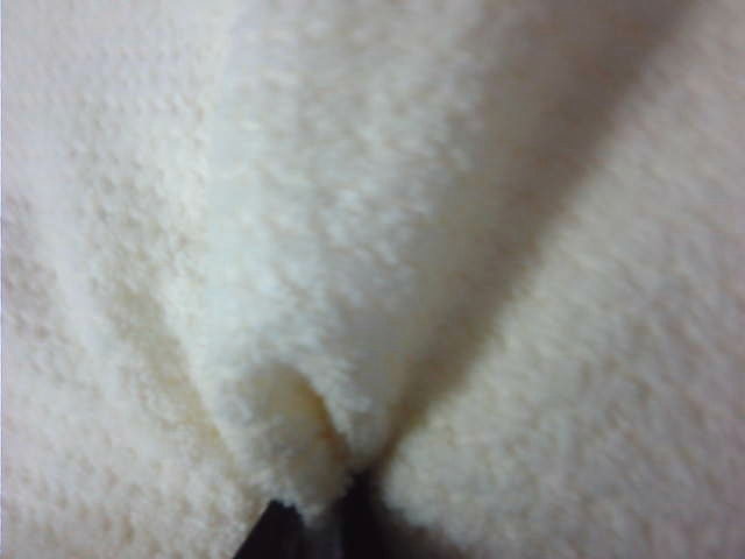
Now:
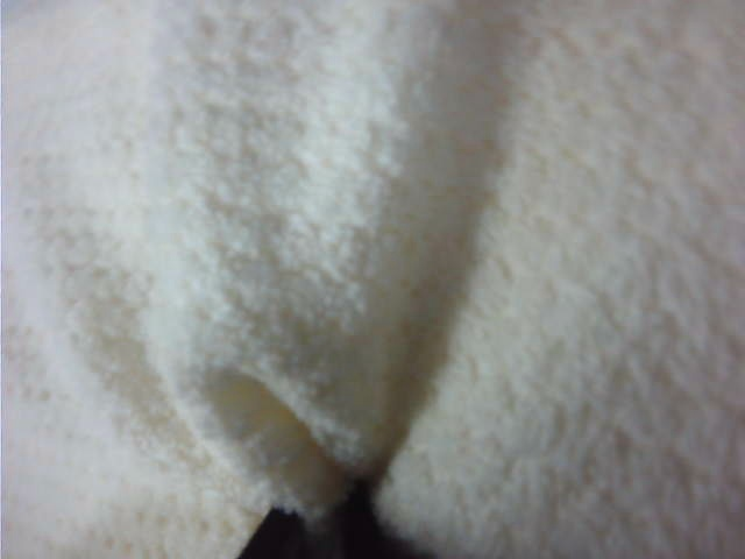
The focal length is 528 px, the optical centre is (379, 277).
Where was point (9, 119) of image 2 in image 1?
out of view
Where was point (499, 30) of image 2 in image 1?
out of view
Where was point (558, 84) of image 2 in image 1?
out of view
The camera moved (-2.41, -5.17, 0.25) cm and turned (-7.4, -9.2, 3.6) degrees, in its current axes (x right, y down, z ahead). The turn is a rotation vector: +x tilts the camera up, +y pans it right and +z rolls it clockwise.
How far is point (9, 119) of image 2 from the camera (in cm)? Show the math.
Same point in image 1: out of view, so can't triangulate
Estimated depth ≈ 13.1 cm
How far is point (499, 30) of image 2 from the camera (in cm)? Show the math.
Same point in image 1: out of view, so can't triangulate
Estimated depth ≈ 9.0 cm
